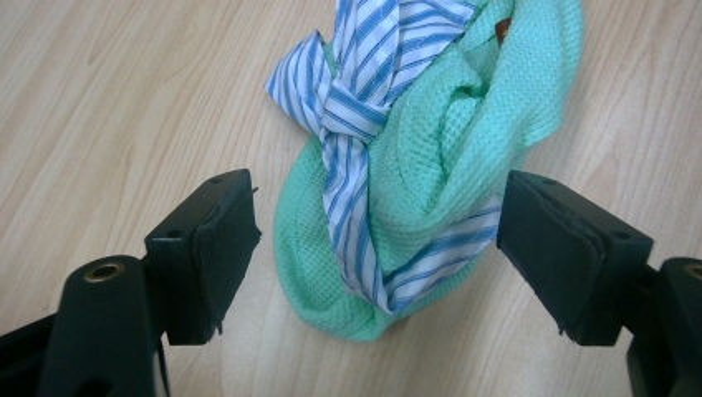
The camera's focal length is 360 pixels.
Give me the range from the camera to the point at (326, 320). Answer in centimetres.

14.4 cm

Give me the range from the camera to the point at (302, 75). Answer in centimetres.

16.2 cm

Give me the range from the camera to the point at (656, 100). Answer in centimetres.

15.5 cm

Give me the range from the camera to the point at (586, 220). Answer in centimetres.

7.2 cm

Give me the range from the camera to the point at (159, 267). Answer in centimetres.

7.0 cm

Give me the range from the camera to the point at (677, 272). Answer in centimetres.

6.4 cm

